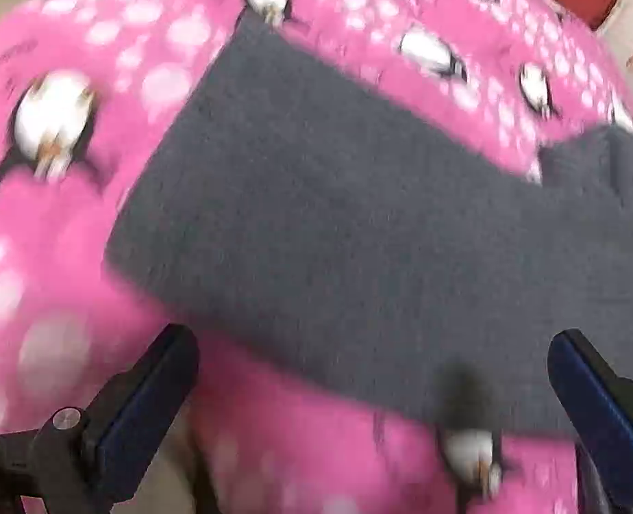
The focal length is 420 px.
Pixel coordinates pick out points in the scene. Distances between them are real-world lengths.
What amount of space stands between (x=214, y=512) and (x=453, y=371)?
98mm

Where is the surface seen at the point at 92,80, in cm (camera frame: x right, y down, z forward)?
(-9.0, -6.5, 13.8)

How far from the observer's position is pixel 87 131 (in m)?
0.129

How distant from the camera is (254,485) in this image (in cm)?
10.5

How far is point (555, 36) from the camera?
0.997 feet

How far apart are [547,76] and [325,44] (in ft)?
0.691

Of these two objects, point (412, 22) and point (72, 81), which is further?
point (412, 22)

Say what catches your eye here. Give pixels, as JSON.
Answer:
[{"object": "bedspread", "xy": [2, 251]}]

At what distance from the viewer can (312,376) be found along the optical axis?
0.129m

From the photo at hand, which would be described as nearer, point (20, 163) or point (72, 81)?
point (20, 163)

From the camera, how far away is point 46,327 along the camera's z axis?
0.316ft

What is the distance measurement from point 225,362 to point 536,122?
278mm

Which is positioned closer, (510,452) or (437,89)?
(510,452)

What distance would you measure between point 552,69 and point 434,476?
0.331m

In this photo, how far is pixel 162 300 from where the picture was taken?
0.381ft

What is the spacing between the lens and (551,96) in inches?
11.49

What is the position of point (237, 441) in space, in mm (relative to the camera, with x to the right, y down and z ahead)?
(-23, 51, 109)

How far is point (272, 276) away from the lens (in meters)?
0.133
